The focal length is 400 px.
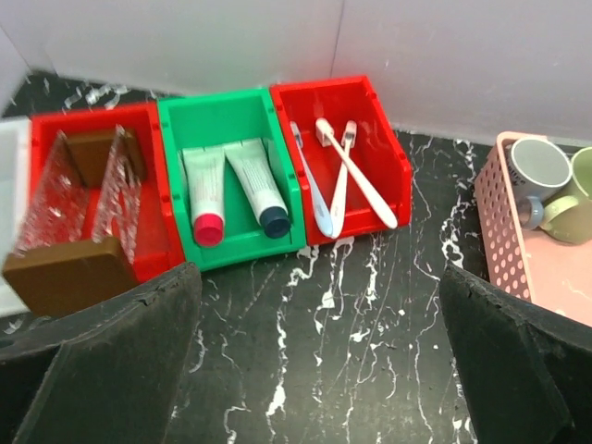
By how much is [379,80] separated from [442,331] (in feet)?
1.016

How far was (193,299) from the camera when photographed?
14.5 cm

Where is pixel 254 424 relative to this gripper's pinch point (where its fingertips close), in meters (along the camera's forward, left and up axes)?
(0.215, 0.046, -0.165)

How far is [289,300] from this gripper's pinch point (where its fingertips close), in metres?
0.279

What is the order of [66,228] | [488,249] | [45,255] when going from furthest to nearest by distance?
[488,249] > [66,228] > [45,255]

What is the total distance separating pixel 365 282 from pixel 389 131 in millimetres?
168

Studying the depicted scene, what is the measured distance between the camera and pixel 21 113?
51.7 cm

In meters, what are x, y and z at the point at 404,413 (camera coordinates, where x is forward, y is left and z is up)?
(0.372, -0.104, -0.184)

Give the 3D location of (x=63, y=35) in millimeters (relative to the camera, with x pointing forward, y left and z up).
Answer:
(507, 283, 227)

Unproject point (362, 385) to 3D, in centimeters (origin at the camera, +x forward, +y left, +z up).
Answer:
(38.3, -6.5, -15.9)

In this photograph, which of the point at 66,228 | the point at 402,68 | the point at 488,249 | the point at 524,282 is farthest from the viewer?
the point at 402,68

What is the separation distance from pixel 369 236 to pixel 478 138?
231 millimetres

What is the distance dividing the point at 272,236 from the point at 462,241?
233 millimetres

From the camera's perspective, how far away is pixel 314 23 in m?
0.447

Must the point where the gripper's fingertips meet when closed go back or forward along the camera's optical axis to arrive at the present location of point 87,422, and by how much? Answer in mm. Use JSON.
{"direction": "back", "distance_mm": 67}

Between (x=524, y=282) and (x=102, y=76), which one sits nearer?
(x=524, y=282)

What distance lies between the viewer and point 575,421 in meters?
0.066

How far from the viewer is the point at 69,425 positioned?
0.251 feet

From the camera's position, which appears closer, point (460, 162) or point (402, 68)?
point (402, 68)

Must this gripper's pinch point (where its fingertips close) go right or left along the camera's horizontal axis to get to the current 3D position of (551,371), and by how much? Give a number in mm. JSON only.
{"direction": "right", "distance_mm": 40}

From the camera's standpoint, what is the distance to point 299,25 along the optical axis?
0.451m

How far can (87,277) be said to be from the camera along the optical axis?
314 millimetres

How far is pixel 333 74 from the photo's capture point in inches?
19.59

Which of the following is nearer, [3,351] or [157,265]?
[3,351]

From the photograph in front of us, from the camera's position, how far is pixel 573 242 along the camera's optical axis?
460mm

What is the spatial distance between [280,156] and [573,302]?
1.206 ft

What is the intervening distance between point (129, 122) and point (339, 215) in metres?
0.241
